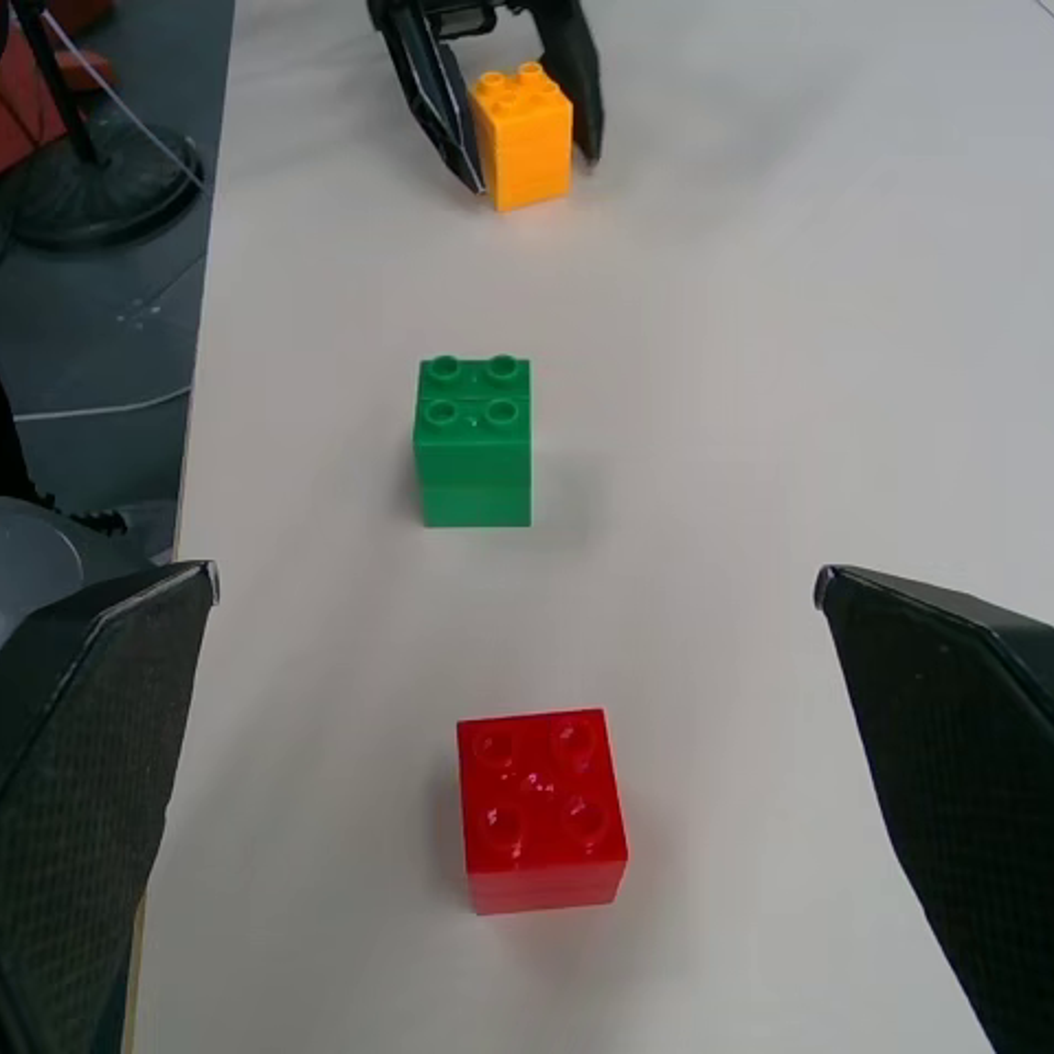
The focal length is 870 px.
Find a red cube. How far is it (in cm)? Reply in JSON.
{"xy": [539, 811], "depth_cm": 16.8}
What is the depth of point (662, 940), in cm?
18.0
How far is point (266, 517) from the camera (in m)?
0.26
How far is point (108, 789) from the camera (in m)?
0.07
